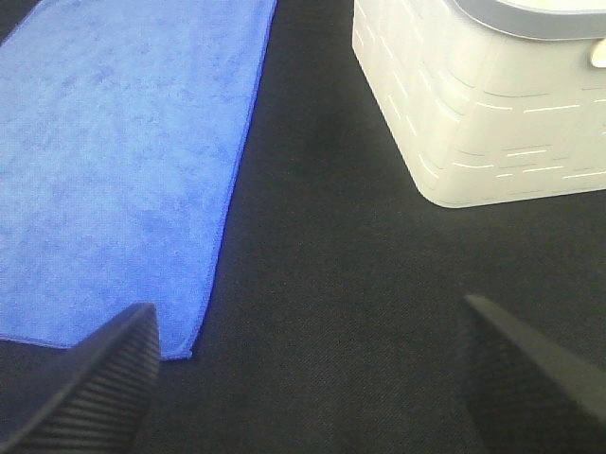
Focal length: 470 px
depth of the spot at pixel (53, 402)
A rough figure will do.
7 centimetres
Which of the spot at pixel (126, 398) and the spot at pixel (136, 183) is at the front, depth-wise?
the spot at pixel (126, 398)
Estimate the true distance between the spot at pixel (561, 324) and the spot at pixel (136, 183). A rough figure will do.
38 centimetres
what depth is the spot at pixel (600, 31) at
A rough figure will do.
28 centimetres
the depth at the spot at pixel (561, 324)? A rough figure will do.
37 centimetres
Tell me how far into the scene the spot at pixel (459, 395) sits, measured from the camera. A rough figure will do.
33 centimetres
